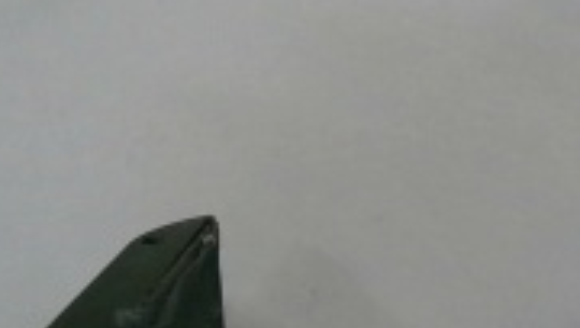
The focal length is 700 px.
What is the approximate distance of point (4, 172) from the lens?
132 millimetres

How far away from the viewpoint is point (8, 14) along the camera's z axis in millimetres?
153

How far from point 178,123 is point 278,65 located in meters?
0.02

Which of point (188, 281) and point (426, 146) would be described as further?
point (426, 146)

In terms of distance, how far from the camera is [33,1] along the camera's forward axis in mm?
154

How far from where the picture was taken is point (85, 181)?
128mm

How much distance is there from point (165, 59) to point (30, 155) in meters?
0.03

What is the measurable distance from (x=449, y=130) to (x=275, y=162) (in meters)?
0.03

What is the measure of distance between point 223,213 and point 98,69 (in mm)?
42

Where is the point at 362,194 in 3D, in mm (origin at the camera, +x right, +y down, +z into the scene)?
(13, 5, 119)

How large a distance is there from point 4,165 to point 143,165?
25 millimetres

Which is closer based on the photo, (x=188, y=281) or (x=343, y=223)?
(x=188, y=281)

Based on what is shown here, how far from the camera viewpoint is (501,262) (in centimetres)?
10.9

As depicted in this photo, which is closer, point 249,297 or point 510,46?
point 249,297

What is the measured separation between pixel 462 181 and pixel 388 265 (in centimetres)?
2.0

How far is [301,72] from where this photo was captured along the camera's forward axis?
136 mm

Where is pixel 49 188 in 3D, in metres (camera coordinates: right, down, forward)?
(-0.041, 0.005, 0.129)

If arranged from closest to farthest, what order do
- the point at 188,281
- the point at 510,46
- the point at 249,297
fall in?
the point at 188,281, the point at 249,297, the point at 510,46

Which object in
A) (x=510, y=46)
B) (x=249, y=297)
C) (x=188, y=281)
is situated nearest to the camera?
(x=188, y=281)

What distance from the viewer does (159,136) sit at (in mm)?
131

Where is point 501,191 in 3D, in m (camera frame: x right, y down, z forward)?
(0.036, 0.005, 0.116)

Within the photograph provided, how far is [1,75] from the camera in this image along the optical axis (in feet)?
0.47

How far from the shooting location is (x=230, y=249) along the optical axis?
117 mm
